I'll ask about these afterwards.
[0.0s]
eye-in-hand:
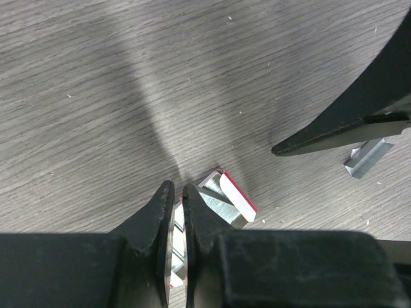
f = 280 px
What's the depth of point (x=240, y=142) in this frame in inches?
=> 6.9 inches.
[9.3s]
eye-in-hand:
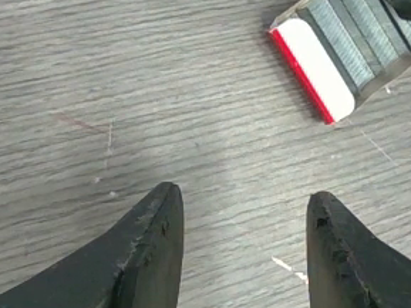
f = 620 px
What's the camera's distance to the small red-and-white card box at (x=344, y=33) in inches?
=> 8.2 inches.
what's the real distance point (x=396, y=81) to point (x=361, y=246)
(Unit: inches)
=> 5.2 inches.
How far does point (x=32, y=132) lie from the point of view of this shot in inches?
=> 7.2 inches.
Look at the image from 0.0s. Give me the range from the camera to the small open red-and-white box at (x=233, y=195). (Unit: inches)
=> 6.6 inches.
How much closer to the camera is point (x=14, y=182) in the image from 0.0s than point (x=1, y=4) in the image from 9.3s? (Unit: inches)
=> 1.7 inches.
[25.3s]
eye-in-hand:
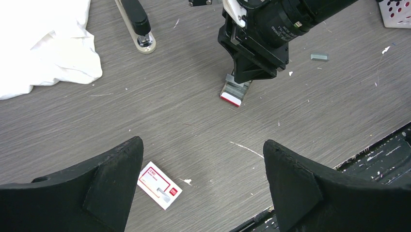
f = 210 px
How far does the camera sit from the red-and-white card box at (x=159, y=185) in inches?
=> 12.6 inches.
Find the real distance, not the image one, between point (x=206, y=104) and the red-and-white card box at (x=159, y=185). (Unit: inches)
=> 6.1 inches.
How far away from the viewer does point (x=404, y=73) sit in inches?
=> 17.2 inches.
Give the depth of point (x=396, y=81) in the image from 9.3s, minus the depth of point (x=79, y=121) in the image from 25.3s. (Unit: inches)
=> -4.7 inches.
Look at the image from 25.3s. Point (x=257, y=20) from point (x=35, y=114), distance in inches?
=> 14.2 inches.
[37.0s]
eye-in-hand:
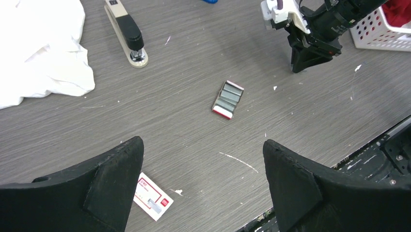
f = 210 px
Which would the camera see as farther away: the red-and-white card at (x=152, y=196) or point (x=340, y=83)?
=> Point (x=340, y=83).
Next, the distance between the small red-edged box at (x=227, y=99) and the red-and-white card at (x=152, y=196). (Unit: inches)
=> 8.5 inches.
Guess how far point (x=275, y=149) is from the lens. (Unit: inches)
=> 4.8 inches.
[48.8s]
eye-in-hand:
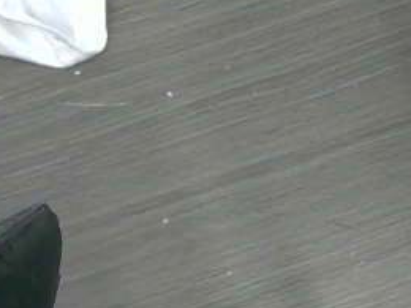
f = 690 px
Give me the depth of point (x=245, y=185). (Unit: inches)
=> 15.0 inches.
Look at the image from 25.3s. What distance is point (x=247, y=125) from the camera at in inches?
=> 14.6 inches.
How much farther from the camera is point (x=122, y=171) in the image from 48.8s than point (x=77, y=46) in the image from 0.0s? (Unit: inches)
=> 10.1 inches.
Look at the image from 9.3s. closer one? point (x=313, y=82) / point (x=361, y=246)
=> Point (x=361, y=246).
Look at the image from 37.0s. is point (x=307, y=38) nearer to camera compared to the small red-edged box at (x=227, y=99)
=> Yep.
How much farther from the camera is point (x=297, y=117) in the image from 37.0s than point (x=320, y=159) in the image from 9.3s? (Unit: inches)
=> 8.3 inches.
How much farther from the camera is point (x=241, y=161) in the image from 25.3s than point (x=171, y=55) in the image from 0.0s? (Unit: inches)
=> 8.2 inches.
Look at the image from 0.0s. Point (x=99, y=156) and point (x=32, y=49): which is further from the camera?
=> Point (x=99, y=156).
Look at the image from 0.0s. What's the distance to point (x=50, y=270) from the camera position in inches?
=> 1.2 inches.
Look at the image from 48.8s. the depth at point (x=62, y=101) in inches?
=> 15.8 inches.
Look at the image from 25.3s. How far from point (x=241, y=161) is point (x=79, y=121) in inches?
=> 10.9 inches.
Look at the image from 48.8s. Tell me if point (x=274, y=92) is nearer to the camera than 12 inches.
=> Nope.
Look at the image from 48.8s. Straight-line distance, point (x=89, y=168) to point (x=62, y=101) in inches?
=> 1.7 inches.
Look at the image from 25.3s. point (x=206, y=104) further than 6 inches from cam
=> Yep.
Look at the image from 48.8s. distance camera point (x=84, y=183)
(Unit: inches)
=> 15.3 inches.
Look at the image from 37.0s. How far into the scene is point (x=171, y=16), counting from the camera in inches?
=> 17.3 inches.
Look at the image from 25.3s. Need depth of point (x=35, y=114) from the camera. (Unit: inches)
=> 13.1 inches.
